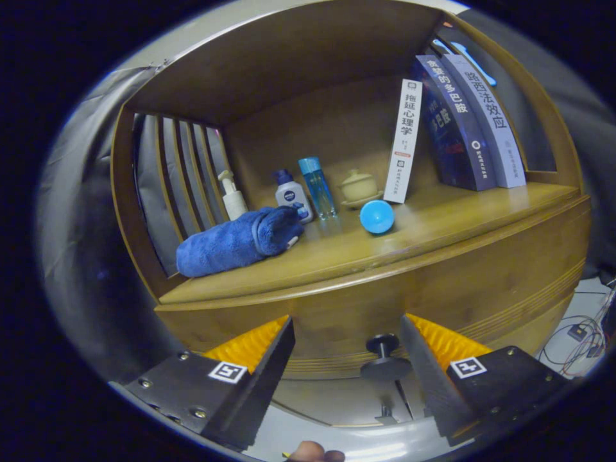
From this vantage point, how far off is the spot at pixel (410, 187) in cm?
41.8
Work out how far the blue ball at (377, 216) is from the small lidded cup at (359, 187). Measure in cm.
19.1
From where this photo was taken, how far away is the rolled blue towel at (234, 240) in cm?
22.7
Tell me the distance from the viewpoint to the drawer at (498, 282). Measure in cm.
10.6
Which is the more faraway one, the blue ball at (377, 216) or the small lidded cup at (359, 187)?
small lidded cup
Depth estimate for the worktop at (446, 215), please. Measure in cm.
16.4
Give the depth of the spot at pixel (185, 169) relative to the camera. Measure in cm.
33.9
Estimate the distance between the camera and the spot at pixel (396, 323). Measure in cm.
13.0
